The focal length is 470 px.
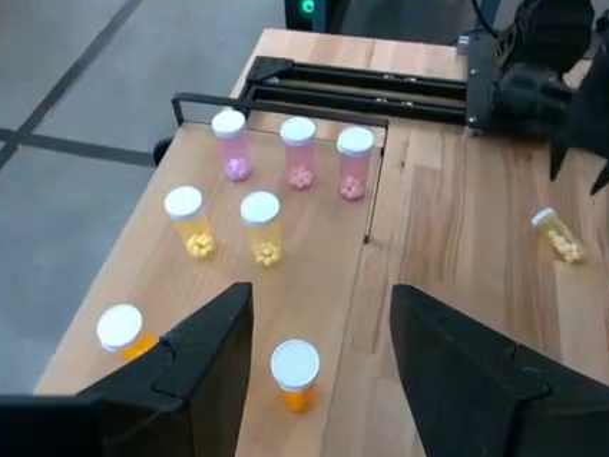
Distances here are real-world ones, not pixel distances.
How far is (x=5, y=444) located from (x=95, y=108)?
7.489ft

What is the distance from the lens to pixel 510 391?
0.06 m

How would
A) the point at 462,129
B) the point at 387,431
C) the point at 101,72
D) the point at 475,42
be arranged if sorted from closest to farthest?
the point at 387,431
the point at 462,129
the point at 475,42
the point at 101,72

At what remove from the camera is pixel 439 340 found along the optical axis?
3.19 inches

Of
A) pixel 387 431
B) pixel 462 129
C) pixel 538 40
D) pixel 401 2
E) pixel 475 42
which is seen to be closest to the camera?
pixel 387 431

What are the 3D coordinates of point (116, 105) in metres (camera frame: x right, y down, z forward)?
(-0.845, -0.554, 2.048)

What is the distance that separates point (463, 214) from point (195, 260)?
0.34 metres

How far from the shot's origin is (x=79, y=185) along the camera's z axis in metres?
1.77

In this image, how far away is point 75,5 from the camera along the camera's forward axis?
257.5 cm

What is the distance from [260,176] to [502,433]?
363 mm

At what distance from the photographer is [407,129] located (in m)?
0.65

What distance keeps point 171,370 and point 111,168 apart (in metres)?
1.93

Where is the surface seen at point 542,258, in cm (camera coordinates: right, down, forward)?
(26.5, 3.3, 52.4)

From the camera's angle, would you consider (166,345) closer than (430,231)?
Yes

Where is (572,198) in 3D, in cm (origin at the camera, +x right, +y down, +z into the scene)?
(32.5, -3.7, 57.1)

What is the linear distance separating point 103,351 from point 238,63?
2061mm

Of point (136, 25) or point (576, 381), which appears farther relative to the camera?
point (136, 25)

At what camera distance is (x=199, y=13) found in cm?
247.1

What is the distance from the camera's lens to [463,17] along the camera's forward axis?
91.04 inches

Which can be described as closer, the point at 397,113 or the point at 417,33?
the point at 397,113

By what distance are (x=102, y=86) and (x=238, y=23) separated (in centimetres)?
76.7

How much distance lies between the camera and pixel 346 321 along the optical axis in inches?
13.06

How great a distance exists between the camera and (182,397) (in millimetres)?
57
